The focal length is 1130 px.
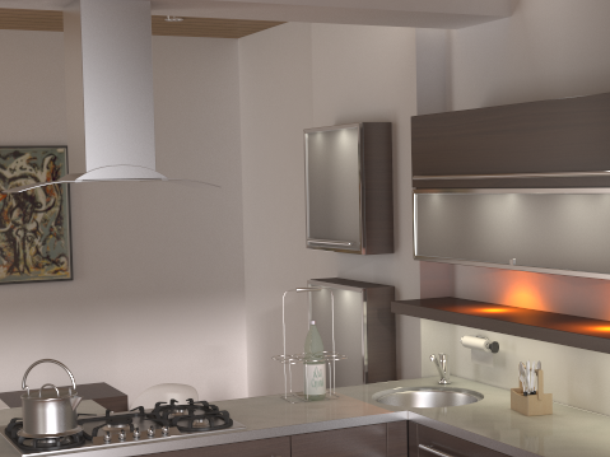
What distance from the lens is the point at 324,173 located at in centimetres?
543

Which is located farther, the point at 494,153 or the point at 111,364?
the point at 111,364

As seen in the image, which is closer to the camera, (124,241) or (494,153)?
(494,153)

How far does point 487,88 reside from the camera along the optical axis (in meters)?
4.70

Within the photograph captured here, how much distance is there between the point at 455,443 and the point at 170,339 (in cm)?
335

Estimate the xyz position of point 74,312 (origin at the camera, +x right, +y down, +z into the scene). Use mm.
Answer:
(-1377, 503, 6788)

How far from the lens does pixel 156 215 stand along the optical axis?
699 cm

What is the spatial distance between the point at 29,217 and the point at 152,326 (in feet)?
3.30

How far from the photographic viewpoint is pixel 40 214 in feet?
21.9

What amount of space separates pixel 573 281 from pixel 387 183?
1.18 meters

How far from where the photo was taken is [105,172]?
392 cm

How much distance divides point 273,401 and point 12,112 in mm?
2932

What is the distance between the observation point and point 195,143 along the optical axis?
7084mm

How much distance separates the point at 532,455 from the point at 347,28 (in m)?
2.62

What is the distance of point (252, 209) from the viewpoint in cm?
708

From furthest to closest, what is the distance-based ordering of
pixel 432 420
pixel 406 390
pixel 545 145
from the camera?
pixel 406 390, pixel 432 420, pixel 545 145

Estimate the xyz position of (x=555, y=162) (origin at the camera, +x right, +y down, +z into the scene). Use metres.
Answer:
(0.85, -0.22, 3.80)

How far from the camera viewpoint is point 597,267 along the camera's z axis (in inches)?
143

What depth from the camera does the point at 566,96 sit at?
4238 mm

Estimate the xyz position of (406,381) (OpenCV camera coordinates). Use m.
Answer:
(0.45, 0.67, 4.91)

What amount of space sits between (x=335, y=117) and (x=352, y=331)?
1118 millimetres

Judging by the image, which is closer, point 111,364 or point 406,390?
point 406,390

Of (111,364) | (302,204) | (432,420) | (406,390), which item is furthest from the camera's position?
(111,364)
